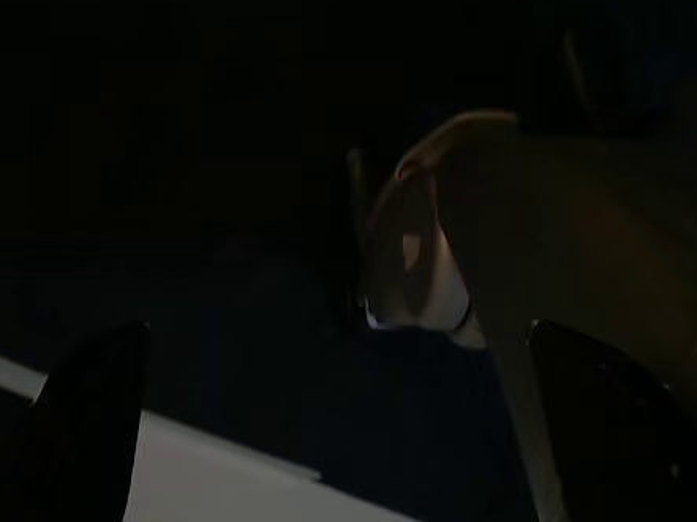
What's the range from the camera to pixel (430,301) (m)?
0.317 m
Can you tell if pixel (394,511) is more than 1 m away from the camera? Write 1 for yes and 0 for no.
0
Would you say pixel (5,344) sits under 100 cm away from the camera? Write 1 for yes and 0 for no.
1
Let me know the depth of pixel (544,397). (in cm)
10.6 cm
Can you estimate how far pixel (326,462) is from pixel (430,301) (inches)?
17.1 in
